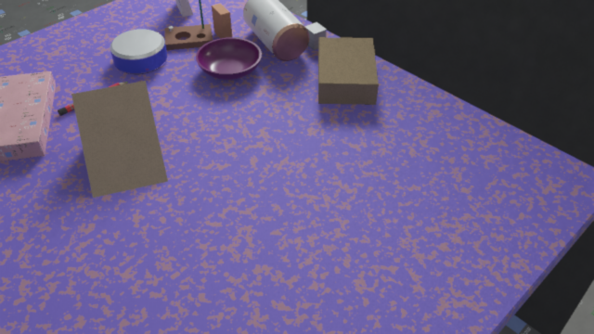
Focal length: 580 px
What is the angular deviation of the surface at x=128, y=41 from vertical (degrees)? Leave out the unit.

90

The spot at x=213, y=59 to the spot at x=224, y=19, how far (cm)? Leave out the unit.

7.5

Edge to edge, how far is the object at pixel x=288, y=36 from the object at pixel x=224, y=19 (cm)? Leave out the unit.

2.6

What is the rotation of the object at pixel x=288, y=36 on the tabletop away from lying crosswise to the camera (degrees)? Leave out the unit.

62

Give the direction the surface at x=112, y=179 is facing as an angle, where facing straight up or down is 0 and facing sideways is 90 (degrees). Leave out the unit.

37

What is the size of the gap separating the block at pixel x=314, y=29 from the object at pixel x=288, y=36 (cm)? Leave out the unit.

1.0

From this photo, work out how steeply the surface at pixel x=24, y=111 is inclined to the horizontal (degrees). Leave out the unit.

0

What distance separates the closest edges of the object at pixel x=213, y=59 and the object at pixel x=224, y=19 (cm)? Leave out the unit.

3.1

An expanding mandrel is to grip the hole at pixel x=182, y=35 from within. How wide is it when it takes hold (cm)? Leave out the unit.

2.7

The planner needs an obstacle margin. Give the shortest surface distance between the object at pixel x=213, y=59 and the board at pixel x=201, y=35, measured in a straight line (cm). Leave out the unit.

2.8

